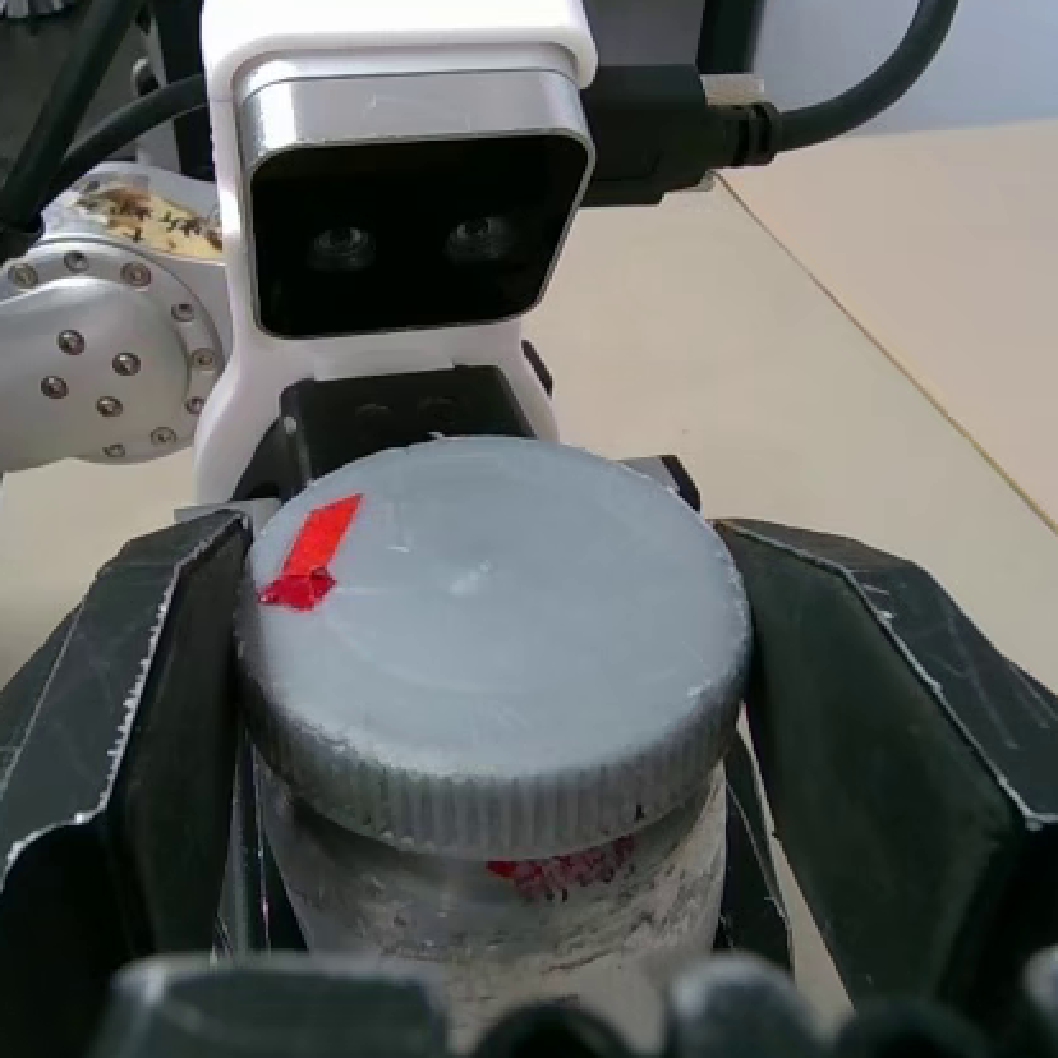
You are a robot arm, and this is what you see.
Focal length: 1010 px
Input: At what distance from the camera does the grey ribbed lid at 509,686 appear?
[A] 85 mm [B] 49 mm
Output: A
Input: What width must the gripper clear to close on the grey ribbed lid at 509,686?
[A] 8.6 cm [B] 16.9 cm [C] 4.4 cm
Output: C
